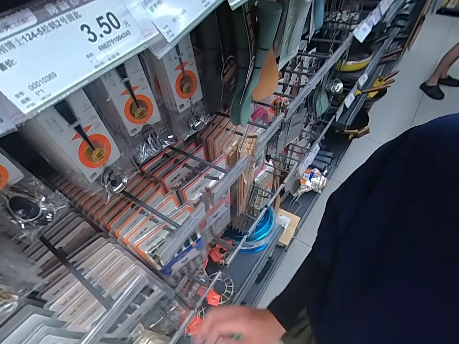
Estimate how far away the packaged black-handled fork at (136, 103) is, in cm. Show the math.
Opposite edges: (109, 70), (161, 152)
Actual span across the line of sight ≈ 14.7 cm
Apparent span = √((161 - 109)² + (152 - 70)²) = 97 px
Focal length ≈ 240 px
Depth = focal length · actual span / apparent span = 240 · 14.7 / 97 = 36.4 cm
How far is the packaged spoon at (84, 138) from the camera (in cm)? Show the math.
Opposite edges: (51, 106), (107, 201)
Actual span across the line of sight ≈ 13.9 cm
Apparent span = √((107 - 51)² + (201 - 106)²) = 110 px
Depth = focal length · actual span / apparent span = 240 · 13.9 / 110 = 30.3 cm
